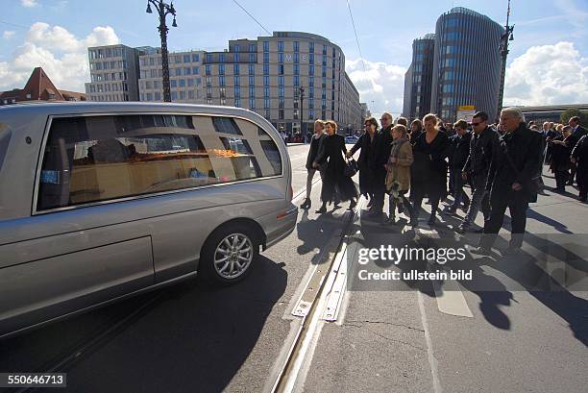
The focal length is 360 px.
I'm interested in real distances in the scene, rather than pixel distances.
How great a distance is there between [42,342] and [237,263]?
1727 mm

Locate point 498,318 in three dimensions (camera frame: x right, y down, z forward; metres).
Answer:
(1.80, 1.08, 3.14)

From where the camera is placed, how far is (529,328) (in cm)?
298

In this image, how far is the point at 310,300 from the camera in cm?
346

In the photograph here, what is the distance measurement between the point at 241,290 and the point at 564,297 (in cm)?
324

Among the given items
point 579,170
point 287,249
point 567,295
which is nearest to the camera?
point 567,295

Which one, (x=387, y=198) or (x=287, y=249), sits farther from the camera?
(x=387, y=198)

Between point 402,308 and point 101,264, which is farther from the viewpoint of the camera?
point 402,308

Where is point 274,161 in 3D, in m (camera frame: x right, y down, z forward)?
(-0.23, -0.41, 4.17)

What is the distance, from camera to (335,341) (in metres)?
2.79

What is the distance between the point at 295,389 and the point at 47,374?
166 cm

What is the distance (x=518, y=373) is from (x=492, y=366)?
153 mm

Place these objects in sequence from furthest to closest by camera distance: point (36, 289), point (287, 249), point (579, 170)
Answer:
point (579, 170), point (287, 249), point (36, 289)

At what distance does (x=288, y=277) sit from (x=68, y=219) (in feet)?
7.44

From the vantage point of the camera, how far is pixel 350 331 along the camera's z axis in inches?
116

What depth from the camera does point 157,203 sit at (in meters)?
2.98

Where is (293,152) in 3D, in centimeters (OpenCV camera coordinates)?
(-4, -356, 2864)

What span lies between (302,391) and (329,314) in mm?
1002

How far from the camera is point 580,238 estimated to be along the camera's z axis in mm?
5504

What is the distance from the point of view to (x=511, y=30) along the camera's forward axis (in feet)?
52.4

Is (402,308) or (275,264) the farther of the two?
(275,264)

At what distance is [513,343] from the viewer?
2.76m

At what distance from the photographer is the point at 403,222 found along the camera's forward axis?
6.48 metres
